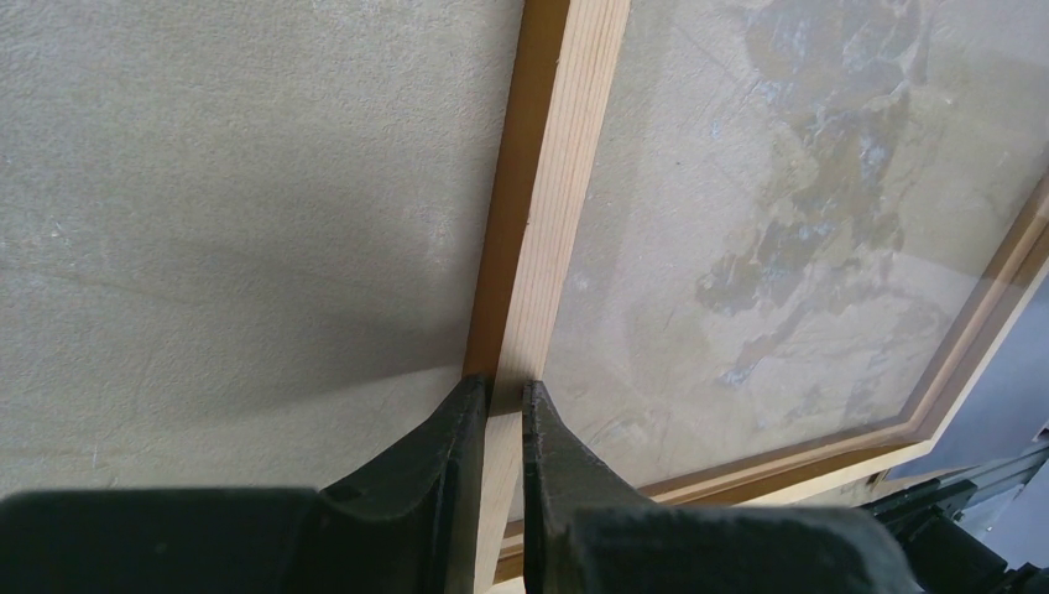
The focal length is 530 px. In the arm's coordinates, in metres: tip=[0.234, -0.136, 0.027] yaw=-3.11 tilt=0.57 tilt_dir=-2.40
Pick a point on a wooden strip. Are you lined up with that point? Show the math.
Wooden strip: at (569, 40)
Spot straight below the gripper: (481, 358)
Error right in the picture ≈ 0.018 m
Error up in the picture ≈ 0.087 m
Picture right, in the arm's axes = (cos(yaw), sin(yaw)) = (cos(-3.11), sin(-3.11)) = (-1.000, -0.032)
Picture up, in the arm's axes = (-sin(yaw), cos(yaw)) = (0.032, -1.000)
Move = error right × picture right + error up × picture up = 0.018 × (-1.000, -0.032) + 0.087 × (0.032, -1.000) = (-0.015, -0.088) m
Target = tip + move = (0.234, -0.136) + (-0.015, -0.088) = (0.219, -0.224) m
Distance to move = √((-0.015)² + (-0.088)²) = 0.089 m
Lined up (within 0.02 m)? 0.089 ≥ 0.02, so no
